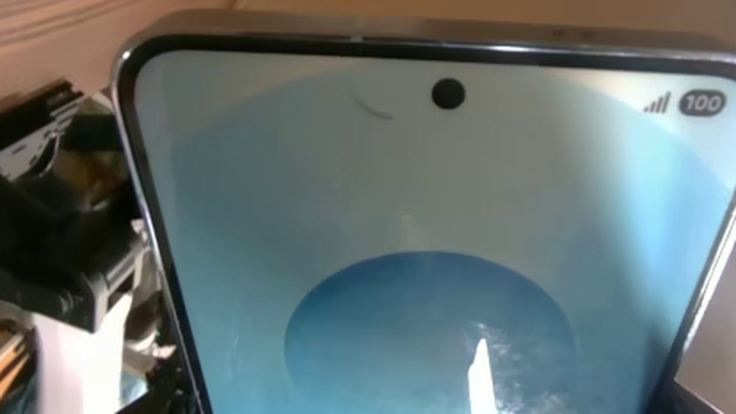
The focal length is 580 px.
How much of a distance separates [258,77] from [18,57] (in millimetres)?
460

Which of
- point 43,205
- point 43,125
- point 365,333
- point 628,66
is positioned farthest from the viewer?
point 43,125

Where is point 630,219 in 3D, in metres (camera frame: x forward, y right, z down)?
(0.065, 0.031, 0.001)

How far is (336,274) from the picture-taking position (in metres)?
0.074

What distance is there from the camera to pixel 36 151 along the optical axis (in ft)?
1.693

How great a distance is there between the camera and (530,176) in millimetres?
64

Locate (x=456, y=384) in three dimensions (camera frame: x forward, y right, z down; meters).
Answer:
(0.081, 0.013, 0.025)

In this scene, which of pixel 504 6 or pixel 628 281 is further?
pixel 504 6

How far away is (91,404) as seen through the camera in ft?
1.734

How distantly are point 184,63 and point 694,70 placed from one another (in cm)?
5.3

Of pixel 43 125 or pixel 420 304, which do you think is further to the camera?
pixel 43 125

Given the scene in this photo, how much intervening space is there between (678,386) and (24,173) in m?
0.543

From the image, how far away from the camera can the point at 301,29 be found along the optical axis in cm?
6.1

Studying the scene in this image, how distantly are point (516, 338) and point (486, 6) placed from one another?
771mm

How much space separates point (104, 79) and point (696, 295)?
65.9cm

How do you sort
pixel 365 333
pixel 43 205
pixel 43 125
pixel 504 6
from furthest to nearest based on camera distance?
pixel 504 6
pixel 43 125
pixel 43 205
pixel 365 333

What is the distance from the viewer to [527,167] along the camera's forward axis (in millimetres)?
63

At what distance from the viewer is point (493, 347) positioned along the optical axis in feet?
0.253

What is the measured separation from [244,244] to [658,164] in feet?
0.164

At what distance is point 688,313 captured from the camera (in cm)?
7.1

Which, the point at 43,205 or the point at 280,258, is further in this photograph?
the point at 43,205

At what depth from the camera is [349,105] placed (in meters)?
0.062

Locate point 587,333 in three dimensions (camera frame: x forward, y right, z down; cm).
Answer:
(7.4, 2.9, 1.7)
